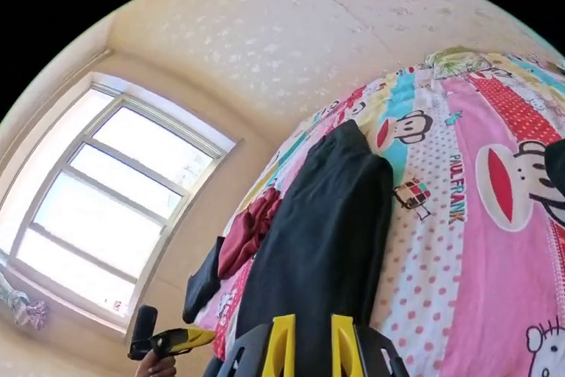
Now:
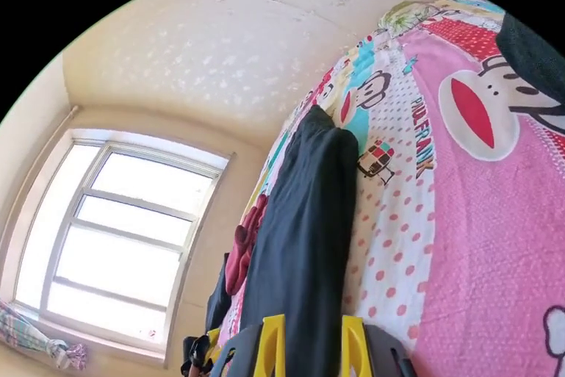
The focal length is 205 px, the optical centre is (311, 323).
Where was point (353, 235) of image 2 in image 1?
[387, 252]
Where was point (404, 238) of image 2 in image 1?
[436, 266]
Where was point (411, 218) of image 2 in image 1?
[443, 253]
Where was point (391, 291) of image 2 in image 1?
[426, 303]
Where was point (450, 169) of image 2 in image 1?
[478, 226]
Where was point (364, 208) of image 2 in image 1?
[399, 233]
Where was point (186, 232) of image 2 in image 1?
[174, 206]
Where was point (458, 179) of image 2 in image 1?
[482, 236]
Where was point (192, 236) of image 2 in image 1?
[180, 211]
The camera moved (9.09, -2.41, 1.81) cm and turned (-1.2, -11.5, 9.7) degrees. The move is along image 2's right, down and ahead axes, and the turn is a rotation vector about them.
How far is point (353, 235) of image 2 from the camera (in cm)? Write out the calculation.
Match in image 1: (387, 252)
Lens distortion: too large to triangulate
Depth ≈ 22.2 cm
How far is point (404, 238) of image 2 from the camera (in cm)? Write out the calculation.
Match in image 1: (436, 266)
Lens distortion: too large to triangulate
Depth ≈ 15.5 cm
